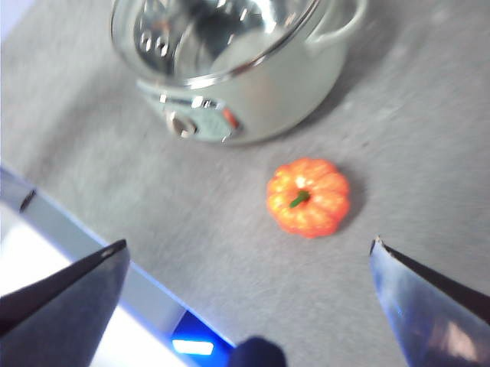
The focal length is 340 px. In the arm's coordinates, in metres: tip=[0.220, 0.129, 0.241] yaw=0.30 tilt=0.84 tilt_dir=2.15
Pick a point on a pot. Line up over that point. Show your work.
Pot: at (232, 70)
Going straight down, the gripper lands at: (318, 305)
Error right in the picture ≈ -0.045 m
Error up in the picture ≈ 0.182 m
Picture right, in the arm's axes = (cos(yaw), sin(yaw)) = (cos(0.30), sin(0.30)) = (0.955, 0.296)
Picture up, in the arm's axes = (-sin(yaw), cos(yaw)) = (-0.296, 0.955)
Move = error right × picture right + error up × picture up = -0.045 × (0.955, 0.296) + 0.182 × (-0.296, 0.955) = (-0.097, 0.160) m
Target = tip + move = (0.220, 0.129) + (-0.097, 0.160) = (0.123, 0.289) m
Distance to move = √((-0.097)² + 0.160²) = 0.187 m
Lined up before the move (within 0.02 m)? 0.187 ≥ 0.02, so no
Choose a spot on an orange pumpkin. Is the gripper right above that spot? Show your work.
Orange pumpkin: at (307, 189)
Going straight down, the gripper lands at: (318, 305)
Error right in the picture ≈ 0.003 m
Error up in the picture ≈ 0.101 m
Picture right, in the arm's axes = (cos(yaw), sin(yaw)) = (cos(0.30), sin(0.30)) = (0.955, 0.296)
Picture up, in the arm's axes = (-sin(yaw), cos(yaw)) = (-0.296, 0.955)
Move = error right × picture right + error up × picture up = 0.003 × (0.955, 0.296) + 0.101 × (-0.296, 0.955) = (-0.027, 0.097) m
Target = tip + move = (0.220, 0.129) + (-0.027, 0.097) = (0.193, 0.226) m
Distance to move = √((-0.027)² + 0.097²) = 0.101 m
Lined up (within 0.02 m)? 0.101 ≥ 0.02, so no
